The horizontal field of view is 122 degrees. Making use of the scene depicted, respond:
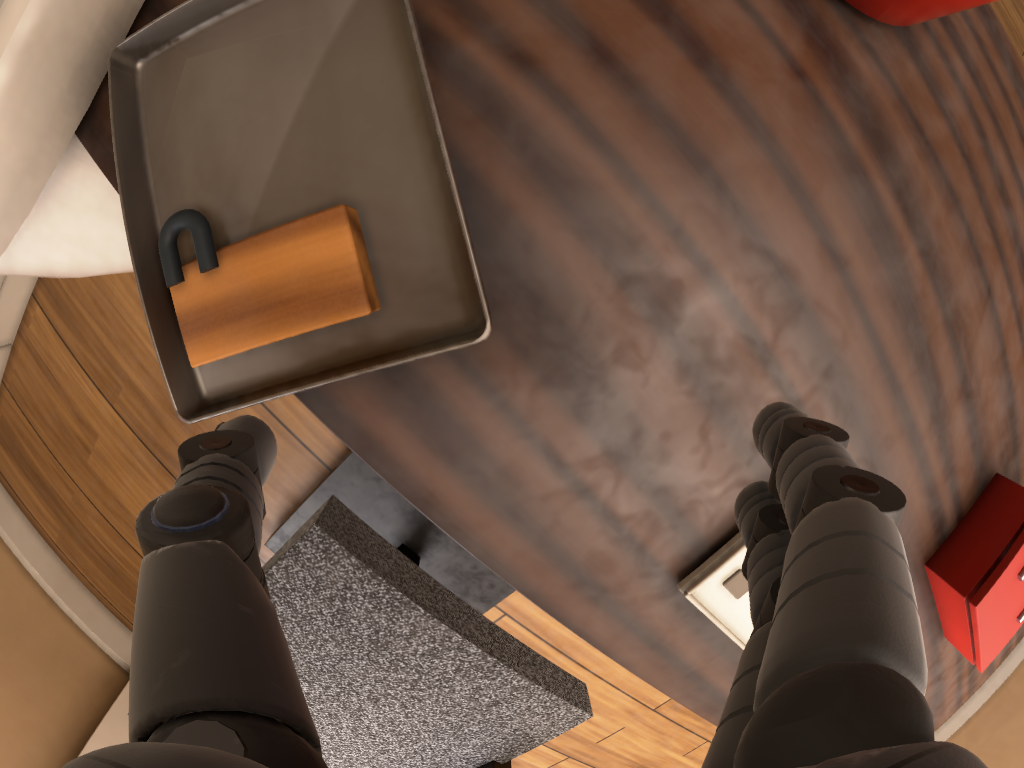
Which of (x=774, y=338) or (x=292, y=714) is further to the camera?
(x=774, y=338)

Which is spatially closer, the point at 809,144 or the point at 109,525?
the point at 809,144

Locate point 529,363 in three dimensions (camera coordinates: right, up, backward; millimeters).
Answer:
(10, 12, -280)

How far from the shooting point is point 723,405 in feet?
0.960

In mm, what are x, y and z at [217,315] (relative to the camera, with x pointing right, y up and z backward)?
(-165, 38, -233)

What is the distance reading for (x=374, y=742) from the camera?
2.208 ft

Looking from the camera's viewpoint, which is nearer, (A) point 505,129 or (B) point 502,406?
(A) point 505,129

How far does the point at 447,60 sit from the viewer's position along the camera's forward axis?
0.763 feet

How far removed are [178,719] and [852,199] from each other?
0.396 metres

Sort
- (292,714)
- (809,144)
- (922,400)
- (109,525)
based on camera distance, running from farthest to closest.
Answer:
(109,525) > (922,400) > (809,144) > (292,714)

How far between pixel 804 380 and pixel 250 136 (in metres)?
0.393

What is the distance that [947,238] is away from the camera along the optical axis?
0.269 m

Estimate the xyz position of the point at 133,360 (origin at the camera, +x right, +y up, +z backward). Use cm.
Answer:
(-100.5, 6.2, -100.2)

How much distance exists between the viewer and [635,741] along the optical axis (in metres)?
1.441

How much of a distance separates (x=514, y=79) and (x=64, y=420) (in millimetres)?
1620

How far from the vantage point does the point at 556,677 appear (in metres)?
0.696

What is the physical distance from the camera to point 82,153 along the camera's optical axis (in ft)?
0.825

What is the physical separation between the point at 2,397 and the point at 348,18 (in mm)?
1858

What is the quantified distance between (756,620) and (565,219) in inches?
8.76

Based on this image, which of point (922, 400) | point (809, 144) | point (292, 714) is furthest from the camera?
point (922, 400)

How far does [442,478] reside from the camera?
295mm

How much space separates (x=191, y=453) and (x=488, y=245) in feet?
0.635

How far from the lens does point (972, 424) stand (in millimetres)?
315
